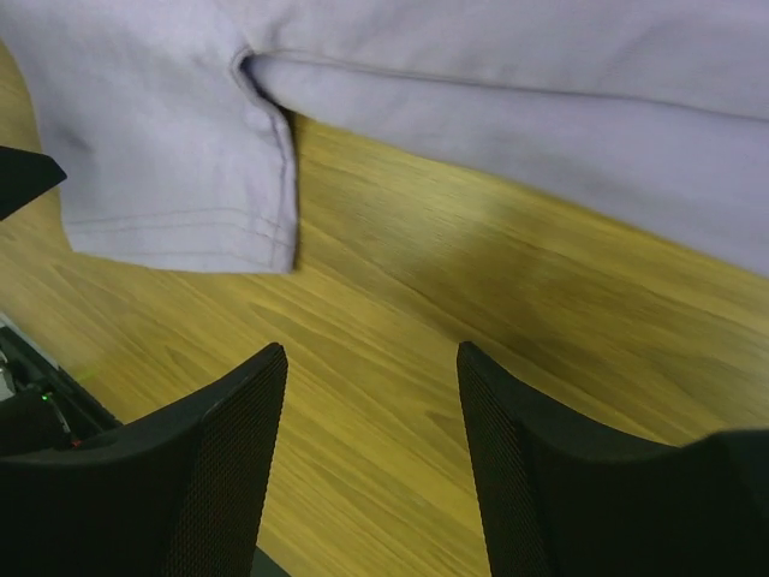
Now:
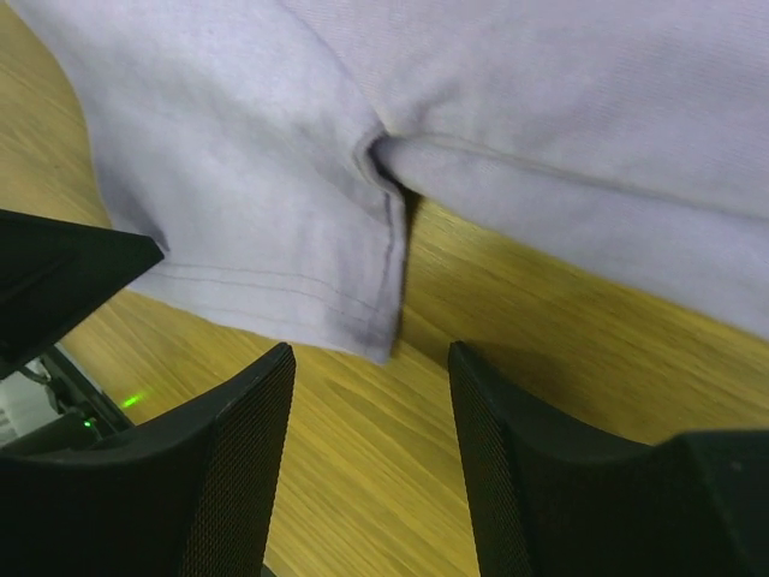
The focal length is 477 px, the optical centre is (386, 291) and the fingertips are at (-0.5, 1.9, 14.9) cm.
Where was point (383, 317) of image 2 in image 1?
[284, 231]
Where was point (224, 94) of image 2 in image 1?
[137, 42]
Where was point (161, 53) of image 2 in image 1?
[86, 11]
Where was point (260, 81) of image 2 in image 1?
[162, 24]
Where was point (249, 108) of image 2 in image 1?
[157, 51]
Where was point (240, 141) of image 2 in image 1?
[159, 90]
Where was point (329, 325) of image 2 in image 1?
[244, 249]
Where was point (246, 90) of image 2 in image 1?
[153, 35]
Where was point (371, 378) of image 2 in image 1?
[284, 292]
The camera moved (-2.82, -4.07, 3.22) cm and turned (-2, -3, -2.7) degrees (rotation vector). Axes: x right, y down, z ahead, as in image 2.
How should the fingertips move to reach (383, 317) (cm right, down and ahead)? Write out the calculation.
Match in image 1: (284, 231)
Lens distortion: small
Corrected for the turn = (284, 231) rotated by (2, 3, 2.7) degrees = (313, 211)
Parallax in y = 211 - 317 = -106 px
Pixels from centre = 211 - 291 = -80 px
Depth = (focal length * move down - pixels from centre * move ahead) / parallax = (477 * (-4.07) - (-80) * 3.22) / (-106) = (-1941.39 - (-257.6)) / (-106) = -1683.79 / (-106) = 15.9 cm
Right of the camera = (x - centre x) * depth / focal length = (383 - 386) * 15.9 / 477 = -0.1 cm
Down from the camera = (y - centre y) * depth / focal length = (317 - 291) * 15.9 / 477 = 0.9 cm
From the fingertips = (right, down, depth) - fingertips = (-0.1, 0.9, 15.9) - (-0.5, 1.9, 14.9) = (0.4, -1.0, 1.0) cm
Between the fingers? maybe
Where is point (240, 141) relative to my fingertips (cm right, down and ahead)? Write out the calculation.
Match in image 1: (159, 90)
Lens distortion: small
Corrected for the turn = (159, 90) rotated by (2, 3, 2.7) degrees = (196, 65)
Parallax in y = 65 - 141 = -76 px
Pixels from centre = 65 - 291 = -226 px
Depth = (focal length * move down - pixels from centre * move ahead) / parallax = (477 * (-4.07) - (-226) * 3.22) / (-76) = (-1941.39 - (-727.72)) / (-76) = -1213.67 / (-76) = 16.0 cm
Right of the camera = (x - centre x) * depth / focal length = (240 - 386) * 16.0 / 477 = -4.9 cm
Down from the camera = (y - centre y) * depth / focal length = (141 - 291) * 16.0 / 477 = -5.0 cm
From the fingertips = (right, down, depth) - fingertips = (-4.9, -5.0, 16.0) - (-0.5, 1.9, 14.9) = (-4.4, -6.9, 1.1) cm
Between the fingers? no
